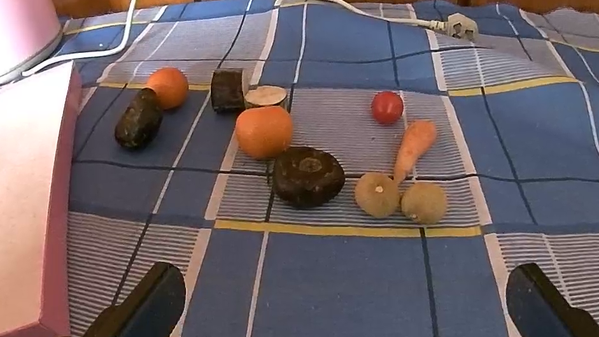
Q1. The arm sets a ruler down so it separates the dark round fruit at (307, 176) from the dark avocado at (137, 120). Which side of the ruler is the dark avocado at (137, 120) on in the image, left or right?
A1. Left

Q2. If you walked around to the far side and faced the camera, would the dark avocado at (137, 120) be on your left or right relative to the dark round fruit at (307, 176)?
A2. Right

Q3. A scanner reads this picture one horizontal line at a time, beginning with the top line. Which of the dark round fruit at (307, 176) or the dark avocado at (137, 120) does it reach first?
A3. The dark avocado

